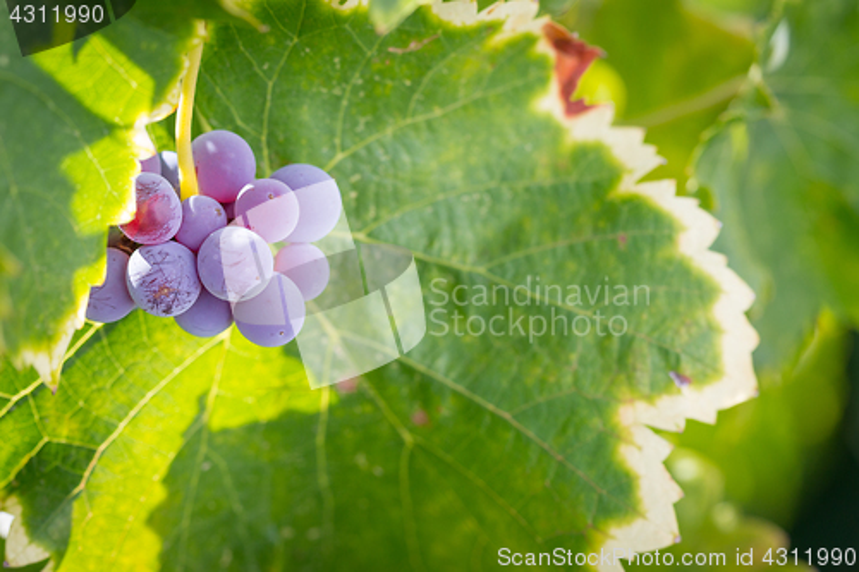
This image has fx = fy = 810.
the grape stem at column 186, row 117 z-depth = 14.6 cm.
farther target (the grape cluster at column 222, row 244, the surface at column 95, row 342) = The surface at column 95, row 342.
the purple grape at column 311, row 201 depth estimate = 15.3 cm.
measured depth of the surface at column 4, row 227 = 12.3 cm.
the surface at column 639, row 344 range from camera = 20.1 cm.
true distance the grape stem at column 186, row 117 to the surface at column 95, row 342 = 5.2 cm.
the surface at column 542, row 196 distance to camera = 20.0 cm.
